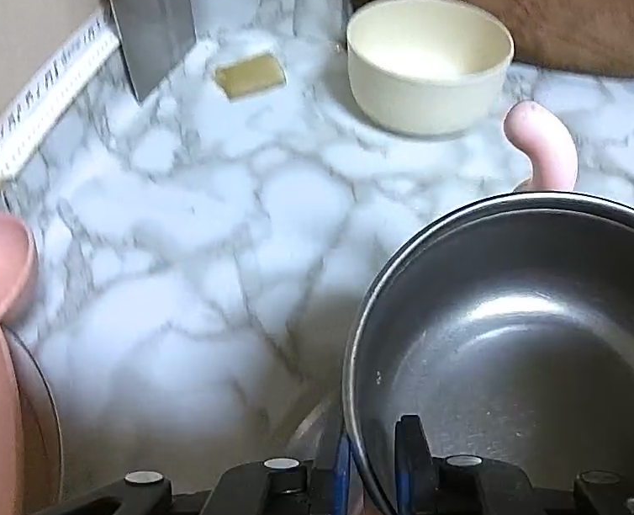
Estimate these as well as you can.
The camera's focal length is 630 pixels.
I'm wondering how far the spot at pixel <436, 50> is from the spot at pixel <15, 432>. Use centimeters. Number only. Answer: 38
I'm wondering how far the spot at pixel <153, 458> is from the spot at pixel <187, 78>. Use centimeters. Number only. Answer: 30
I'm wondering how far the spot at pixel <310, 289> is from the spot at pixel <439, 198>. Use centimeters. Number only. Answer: 10
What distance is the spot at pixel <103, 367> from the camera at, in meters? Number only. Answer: 0.31
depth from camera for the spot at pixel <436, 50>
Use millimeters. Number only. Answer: 451
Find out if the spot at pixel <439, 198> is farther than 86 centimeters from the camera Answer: No
